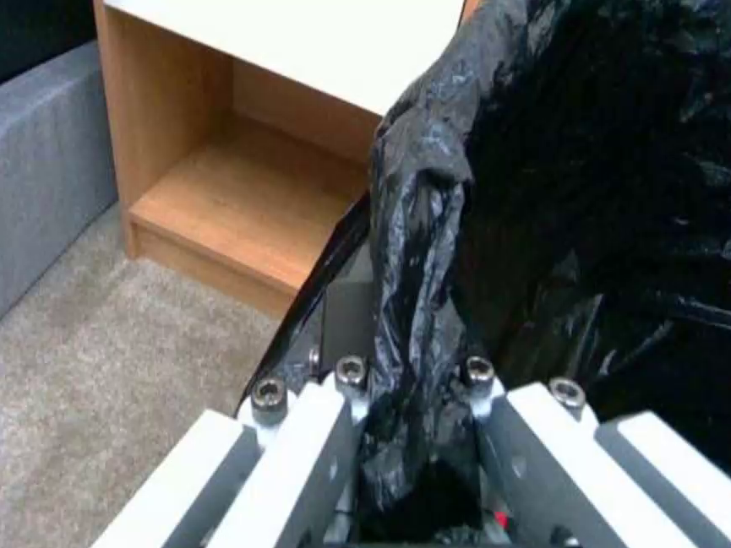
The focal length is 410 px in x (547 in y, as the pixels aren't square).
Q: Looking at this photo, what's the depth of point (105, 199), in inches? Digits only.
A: 24.5
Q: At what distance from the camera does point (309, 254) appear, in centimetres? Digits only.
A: 59.0
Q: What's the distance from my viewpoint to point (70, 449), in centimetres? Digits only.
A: 42.2
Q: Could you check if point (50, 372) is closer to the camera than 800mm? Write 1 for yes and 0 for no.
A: 1
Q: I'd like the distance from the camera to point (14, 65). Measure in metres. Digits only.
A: 0.472
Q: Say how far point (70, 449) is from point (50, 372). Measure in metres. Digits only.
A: 0.088
